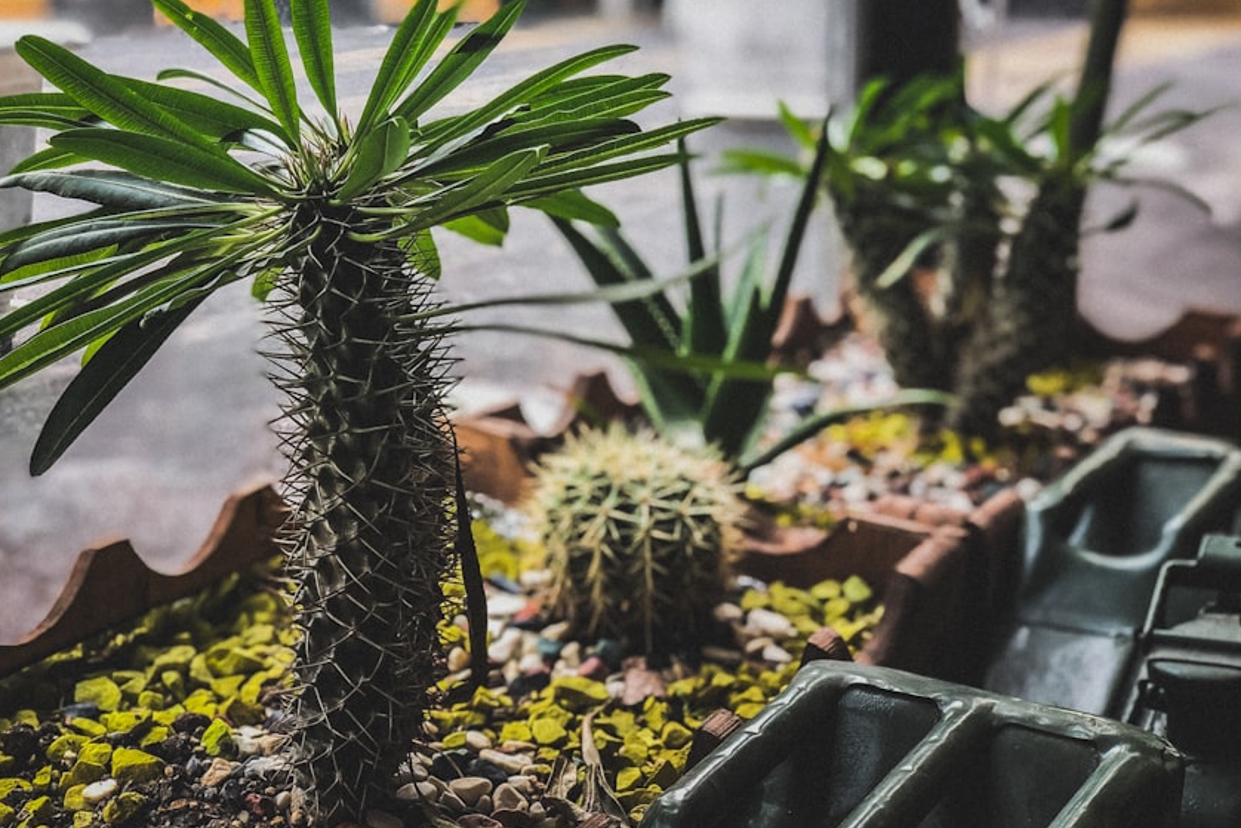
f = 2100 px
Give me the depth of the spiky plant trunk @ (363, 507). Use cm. The camera is 112.8 cm from the spiky plant trunk @ (363, 507).
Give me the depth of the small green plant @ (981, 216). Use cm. The camera is 170.9 cm from the small green plant @ (981, 216).
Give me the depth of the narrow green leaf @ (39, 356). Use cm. The camera is 105.5 cm from the narrow green leaf @ (39, 356).
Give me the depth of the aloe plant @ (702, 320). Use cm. The camera is 148.9 cm from the aloe plant @ (702, 320).
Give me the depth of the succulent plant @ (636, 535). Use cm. The camera is 135.4 cm from the succulent plant @ (636, 535).
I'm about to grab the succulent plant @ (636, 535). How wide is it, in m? Just about 0.133 m.
